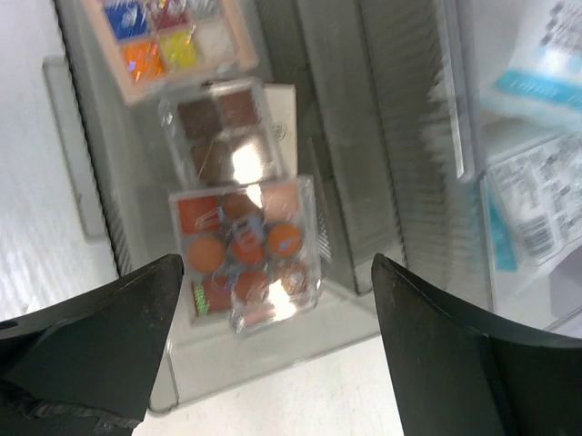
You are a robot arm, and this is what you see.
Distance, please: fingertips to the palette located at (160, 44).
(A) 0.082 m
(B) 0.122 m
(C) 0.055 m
(B) 0.122 m
